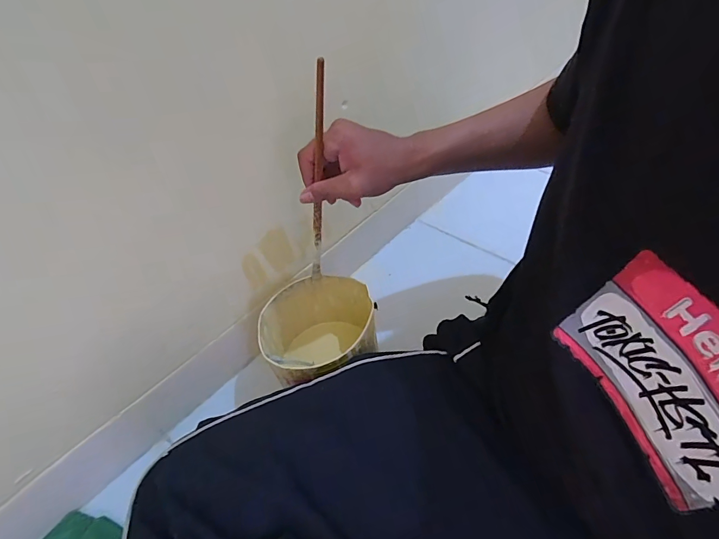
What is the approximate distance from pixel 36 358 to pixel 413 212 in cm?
67.4

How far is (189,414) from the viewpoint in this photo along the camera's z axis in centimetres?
59.9

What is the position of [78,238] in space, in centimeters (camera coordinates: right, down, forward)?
(-30.3, -3.4, 43.3)

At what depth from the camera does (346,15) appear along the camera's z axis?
0.57 m

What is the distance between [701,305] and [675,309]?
0.01m

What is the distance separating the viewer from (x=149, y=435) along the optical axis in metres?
0.57

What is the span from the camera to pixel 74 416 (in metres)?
0.48

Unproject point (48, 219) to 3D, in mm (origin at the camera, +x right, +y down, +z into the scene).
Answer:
(-318, -51, 410)

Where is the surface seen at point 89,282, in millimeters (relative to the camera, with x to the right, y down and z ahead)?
(-308, 15, 457)

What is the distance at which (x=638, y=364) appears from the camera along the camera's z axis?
23.6 cm

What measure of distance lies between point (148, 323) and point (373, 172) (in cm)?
35.1

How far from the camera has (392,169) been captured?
411mm

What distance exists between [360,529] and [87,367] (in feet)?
1.24

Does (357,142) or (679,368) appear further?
(357,142)

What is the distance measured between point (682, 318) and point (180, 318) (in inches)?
20.73

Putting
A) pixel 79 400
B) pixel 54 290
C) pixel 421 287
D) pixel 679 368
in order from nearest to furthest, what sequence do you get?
pixel 679 368, pixel 54 290, pixel 79 400, pixel 421 287

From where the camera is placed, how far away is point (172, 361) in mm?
546

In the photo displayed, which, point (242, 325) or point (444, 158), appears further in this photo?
point (242, 325)

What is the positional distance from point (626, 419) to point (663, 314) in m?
0.07

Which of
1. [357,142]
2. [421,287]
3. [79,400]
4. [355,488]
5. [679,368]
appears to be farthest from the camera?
[421,287]

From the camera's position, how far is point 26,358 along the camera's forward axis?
443 millimetres

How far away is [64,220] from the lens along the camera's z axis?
418 mm

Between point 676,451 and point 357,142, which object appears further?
point 357,142
